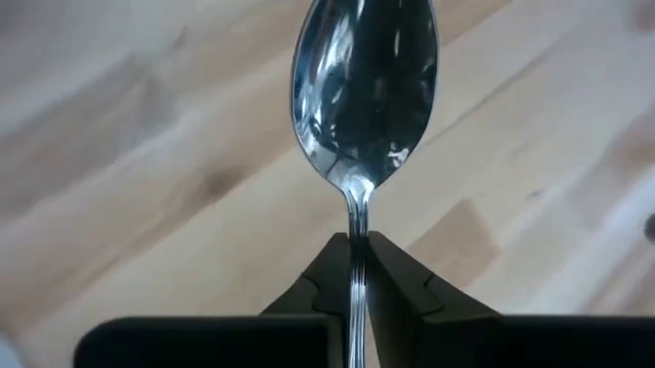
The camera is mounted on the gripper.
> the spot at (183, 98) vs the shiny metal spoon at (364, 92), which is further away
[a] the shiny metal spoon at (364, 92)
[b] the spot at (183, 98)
[b] the spot at (183, 98)
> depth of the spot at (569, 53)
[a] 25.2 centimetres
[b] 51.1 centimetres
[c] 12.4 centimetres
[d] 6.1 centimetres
[a] 25.2 centimetres
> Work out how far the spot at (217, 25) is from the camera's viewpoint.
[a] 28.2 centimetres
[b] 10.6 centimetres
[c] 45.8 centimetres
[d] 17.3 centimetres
[d] 17.3 centimetres
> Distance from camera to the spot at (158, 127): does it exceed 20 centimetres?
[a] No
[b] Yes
[a] No
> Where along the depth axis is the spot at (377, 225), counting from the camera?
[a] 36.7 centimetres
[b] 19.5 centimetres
[b] 19.5 centimetres
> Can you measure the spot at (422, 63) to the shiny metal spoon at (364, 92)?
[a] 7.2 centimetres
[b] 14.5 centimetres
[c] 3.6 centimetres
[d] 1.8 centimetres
[d] 1.8 centimetres
